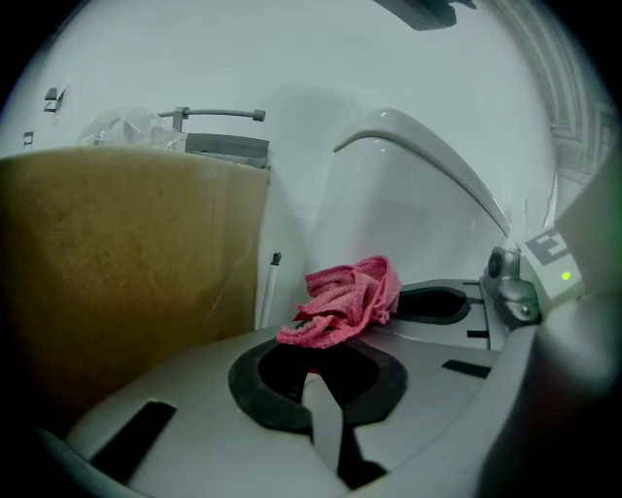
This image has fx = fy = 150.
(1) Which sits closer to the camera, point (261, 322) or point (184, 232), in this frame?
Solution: Point (184, 232).
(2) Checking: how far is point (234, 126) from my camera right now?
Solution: ~8.7 in.
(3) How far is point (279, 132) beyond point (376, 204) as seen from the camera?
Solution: ~5.1 in.
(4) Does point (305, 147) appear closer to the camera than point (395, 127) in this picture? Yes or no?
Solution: No.
